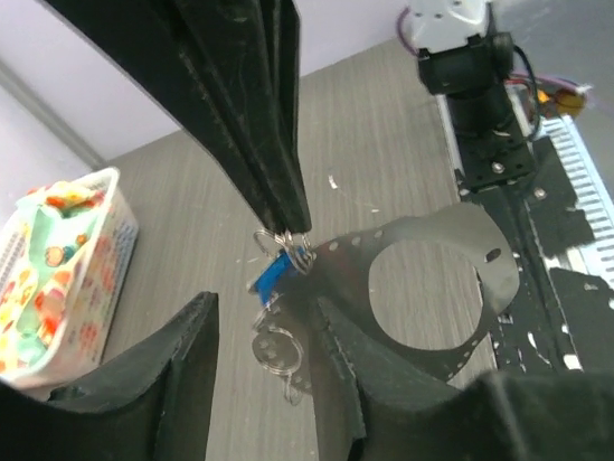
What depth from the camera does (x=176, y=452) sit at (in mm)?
81

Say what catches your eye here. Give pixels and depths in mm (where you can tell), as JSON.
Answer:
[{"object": "keyring", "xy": [295, 255]}, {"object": "keys", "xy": [274, 275], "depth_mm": 174}]

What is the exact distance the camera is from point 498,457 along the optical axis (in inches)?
1.39

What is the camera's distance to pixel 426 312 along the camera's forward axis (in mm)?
473

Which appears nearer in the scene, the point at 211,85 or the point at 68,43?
the point at 211,85

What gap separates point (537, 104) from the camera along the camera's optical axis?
1.873ft

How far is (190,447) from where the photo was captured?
0.312 ft

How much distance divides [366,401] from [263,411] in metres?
0.46

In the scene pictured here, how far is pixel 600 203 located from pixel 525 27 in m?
0.31

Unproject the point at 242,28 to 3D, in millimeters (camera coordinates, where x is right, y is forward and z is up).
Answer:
(-15, 114, 47)

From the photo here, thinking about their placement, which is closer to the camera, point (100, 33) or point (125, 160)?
point (100, 33)

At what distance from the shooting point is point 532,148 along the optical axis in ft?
1.78

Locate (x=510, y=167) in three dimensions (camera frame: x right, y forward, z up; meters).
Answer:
(0.215, 0.534, 0.067)

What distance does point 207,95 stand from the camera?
0.13 m

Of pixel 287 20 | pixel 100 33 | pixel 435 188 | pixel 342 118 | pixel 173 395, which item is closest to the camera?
pixel 173 395

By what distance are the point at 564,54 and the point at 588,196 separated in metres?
0.22

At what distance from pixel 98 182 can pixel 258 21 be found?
71.9 centimetres

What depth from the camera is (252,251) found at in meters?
0.65
